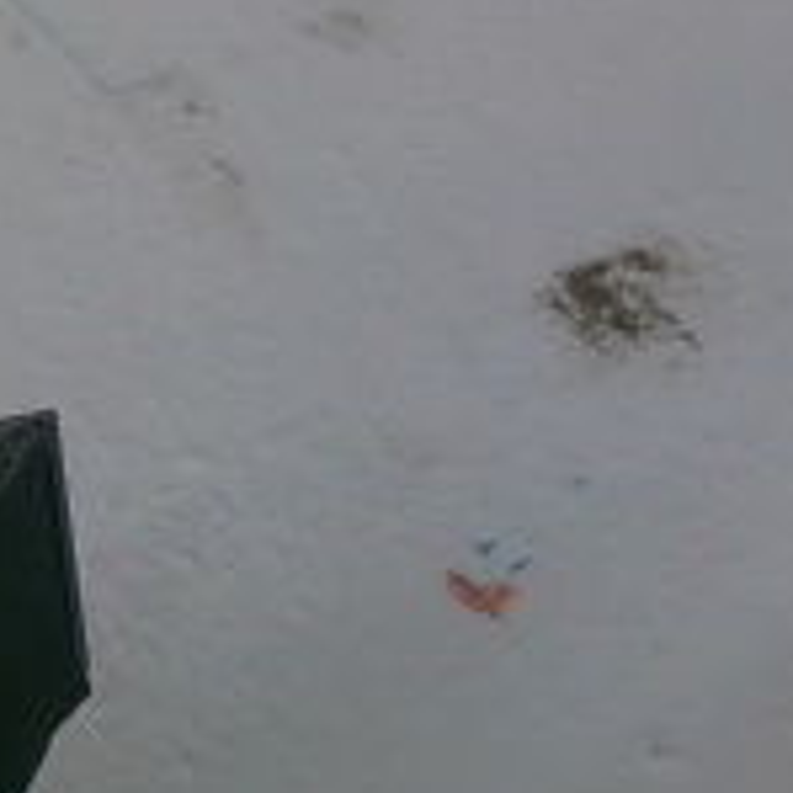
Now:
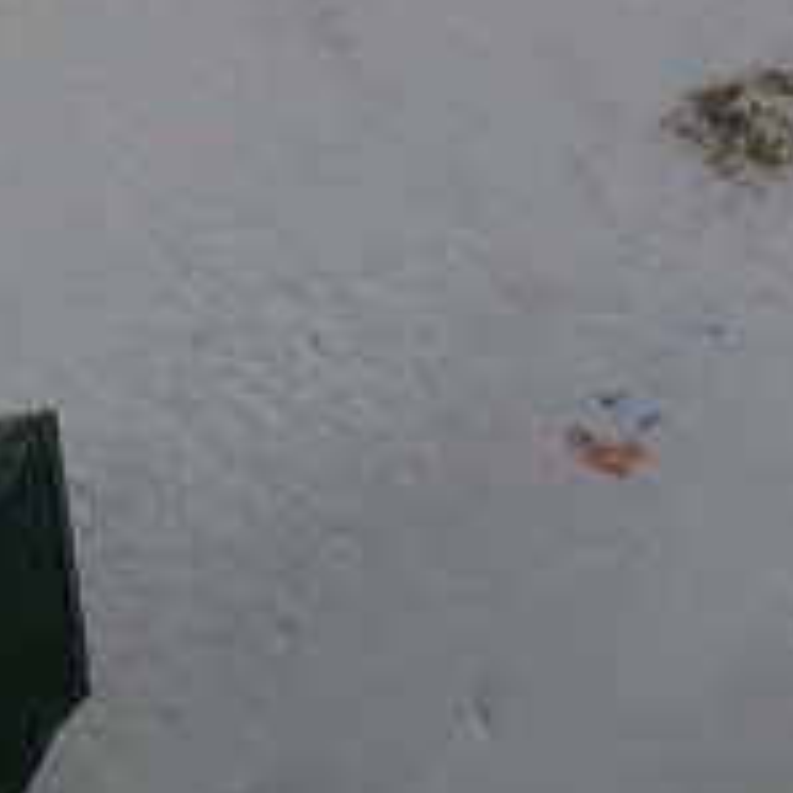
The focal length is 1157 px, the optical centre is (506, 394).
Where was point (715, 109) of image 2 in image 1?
[583, 285]
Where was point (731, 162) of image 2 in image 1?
[597, 331]
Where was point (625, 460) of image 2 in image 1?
[497, 600]
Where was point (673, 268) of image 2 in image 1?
[543, 427]
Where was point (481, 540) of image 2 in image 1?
[367, 675]
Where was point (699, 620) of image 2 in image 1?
[562, 742]
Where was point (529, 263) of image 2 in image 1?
[415, 425]
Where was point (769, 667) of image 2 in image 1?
[623, 784]
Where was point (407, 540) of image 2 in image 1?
[301, 676]
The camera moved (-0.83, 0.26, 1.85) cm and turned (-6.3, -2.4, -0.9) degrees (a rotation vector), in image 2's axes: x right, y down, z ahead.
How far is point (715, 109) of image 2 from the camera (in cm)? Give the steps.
Same point in image 1: (583, 285)
Lens distortion: small
Without the rotation = (583, 285) rotated by (6.3, 2.4, 0.9) degrees = (636, 156)
Parallax in x = 636 - 715 = -79 px
Pixels from centre = 636 - 506 = 130 px
Depth = (focal length · move right - pixels from centre · move ahead) / parallax = (1157 · (-0.83) - 130 · 1.85) / (-79) = (-960.31 - 240.5) / (-79) = -1200.81 / (-79) = 15.2 cm
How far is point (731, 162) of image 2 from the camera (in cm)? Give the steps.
Same point in image 1: (597, 331)
Lens distortion: small
Without the rotation = (597, 331) rotated by (6.3, 2.4, 0.9) degrees = (649, 203)
Parallax in x = 649 - 731 = -82 px
Pixels from centre = 649 - 506 = 143 px
Depth = (focal length · move right - pixels from centre · move ahead) / parallax = (1157 · (-0.83) - 143 · 1.85) / (-82) = (-960.31 - 264.55) / (-82) = -1224.86 / (-82) = 14.9 cm
